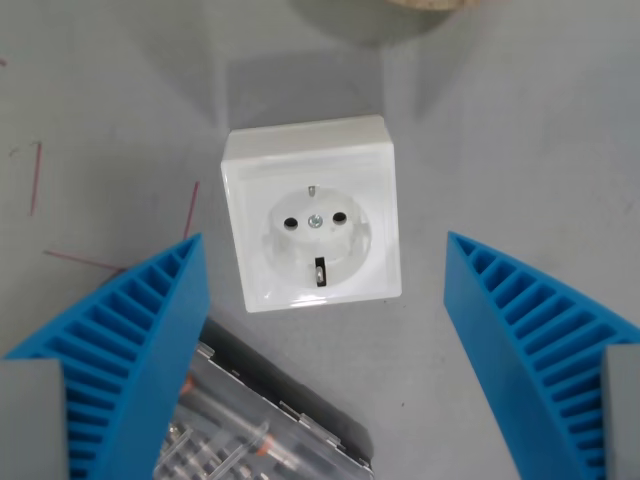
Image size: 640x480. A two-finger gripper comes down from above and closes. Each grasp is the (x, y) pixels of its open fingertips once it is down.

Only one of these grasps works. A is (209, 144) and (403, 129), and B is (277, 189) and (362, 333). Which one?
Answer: A

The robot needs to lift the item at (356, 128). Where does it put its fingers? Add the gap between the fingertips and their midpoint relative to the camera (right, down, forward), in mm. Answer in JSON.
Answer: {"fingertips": [[213, 219], [417, 197]], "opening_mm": 83, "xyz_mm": [-3, -15, 245]}

